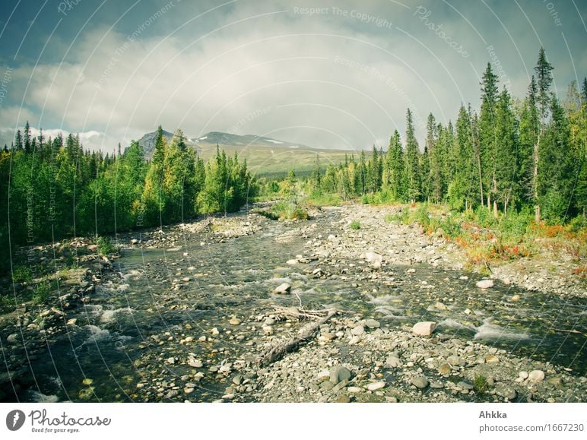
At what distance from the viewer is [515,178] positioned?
91.2 ft

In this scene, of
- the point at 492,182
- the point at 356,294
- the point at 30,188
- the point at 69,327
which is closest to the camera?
the point at 69,327

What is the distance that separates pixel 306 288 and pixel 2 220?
1384cm

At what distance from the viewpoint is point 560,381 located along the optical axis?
19.9 ft

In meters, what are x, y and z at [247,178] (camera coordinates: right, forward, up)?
(-11.83, 78.63, 10.71)

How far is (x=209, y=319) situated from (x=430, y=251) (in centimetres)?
1374

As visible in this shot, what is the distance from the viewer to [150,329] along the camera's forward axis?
30.3 feet

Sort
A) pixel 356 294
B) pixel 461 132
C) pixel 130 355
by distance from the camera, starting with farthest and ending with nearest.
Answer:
pixel 461 132
pixel 356 294
pixel 130 355

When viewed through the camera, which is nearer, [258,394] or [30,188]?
[258,394]

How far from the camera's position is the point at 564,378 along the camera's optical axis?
621 cm

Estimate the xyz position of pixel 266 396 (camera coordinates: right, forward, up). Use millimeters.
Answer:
(-519, 5876, -3393)

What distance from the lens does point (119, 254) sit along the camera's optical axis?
20681 millimetres

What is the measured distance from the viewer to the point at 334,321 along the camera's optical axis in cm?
934

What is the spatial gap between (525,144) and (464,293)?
23.3m

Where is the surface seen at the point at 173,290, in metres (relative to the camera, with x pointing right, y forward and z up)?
(-5.01, 12.80, -2.96)

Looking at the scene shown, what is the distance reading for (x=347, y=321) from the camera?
368 inches

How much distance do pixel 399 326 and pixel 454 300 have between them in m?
3.46

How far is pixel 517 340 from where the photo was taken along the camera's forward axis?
8.06m

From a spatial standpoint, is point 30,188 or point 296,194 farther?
point 296,194

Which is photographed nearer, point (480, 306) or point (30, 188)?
point (480, 306)

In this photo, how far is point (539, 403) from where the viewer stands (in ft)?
17.7

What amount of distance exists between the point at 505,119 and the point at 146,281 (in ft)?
107

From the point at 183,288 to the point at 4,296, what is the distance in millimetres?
5994
